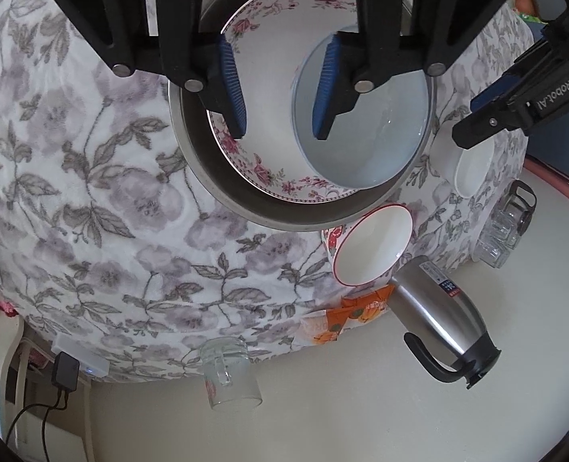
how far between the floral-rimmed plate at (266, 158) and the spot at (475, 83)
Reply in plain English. Best guess: 383mm.
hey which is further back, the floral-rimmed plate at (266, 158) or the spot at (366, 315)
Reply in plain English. The spot at (366, 315) lies farther out.
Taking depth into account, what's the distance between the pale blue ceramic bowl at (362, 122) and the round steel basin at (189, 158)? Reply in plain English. It's about 134mm.
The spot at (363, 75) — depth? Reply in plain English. Around 65mm.
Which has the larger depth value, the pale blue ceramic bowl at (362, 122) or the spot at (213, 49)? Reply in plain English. It's the pale blue ceramic bowl at (362, 122).
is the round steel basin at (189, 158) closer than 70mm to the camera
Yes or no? no
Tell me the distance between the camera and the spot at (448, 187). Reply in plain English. That's 355mm.
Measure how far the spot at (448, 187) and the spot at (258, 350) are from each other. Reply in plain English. ~451mm
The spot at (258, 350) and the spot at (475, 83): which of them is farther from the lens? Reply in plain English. The spot at (258, 350) sits farther back.
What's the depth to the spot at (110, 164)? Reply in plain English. The spot at (110, 164) sits about 179mm away.
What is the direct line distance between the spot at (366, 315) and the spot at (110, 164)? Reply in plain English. My estimate is 431mm.
